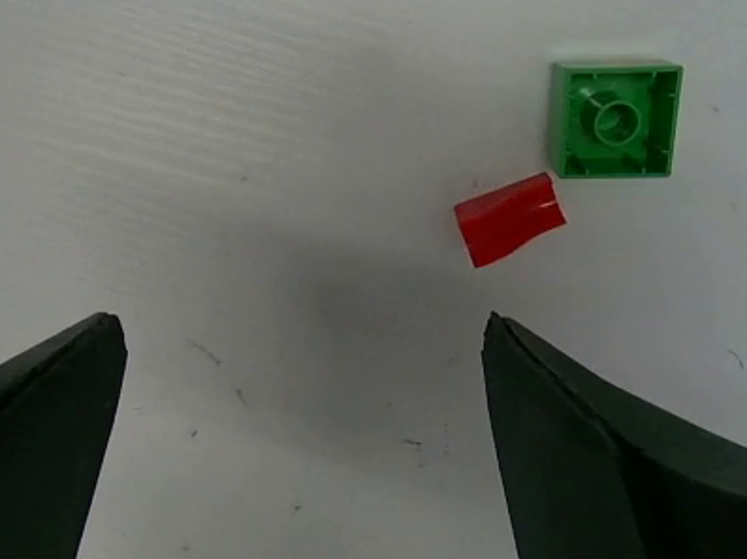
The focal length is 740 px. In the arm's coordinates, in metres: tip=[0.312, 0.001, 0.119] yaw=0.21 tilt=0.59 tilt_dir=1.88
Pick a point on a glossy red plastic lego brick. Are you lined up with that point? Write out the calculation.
Glossy red plastic lego brick: at (503, 219)
Going straight down, the gripper lands at: (335, 205)
Offset right in the picture ≈ 0.054 m
Offset up in the picture ≈ 0.001 m
Picture right, in the arm's axes = (cos(yaw), sin(yaw)) = (cos(0.21), sin(0.21)) = (0.978, 0.208)
Picture up, in the arm's axes = (-sin(yaw), cos(yaw)) = (-0.208, 0.978)
Move = offset right × picture right + offset up × picture up = 0.054 × (0.978, 0.208) + 0.001 × (-0.208, 0.978) = (0.053, 0.012) m
New position = tip + move = (0.312, 0.001) + (0.053, 0.012) = (0.365, 0.013) m
Length of the move = √(0.053² + 0.012²) = 0.054 m
Lined up (within 0.02 m)? 0.054 ≥ 0.02, so no
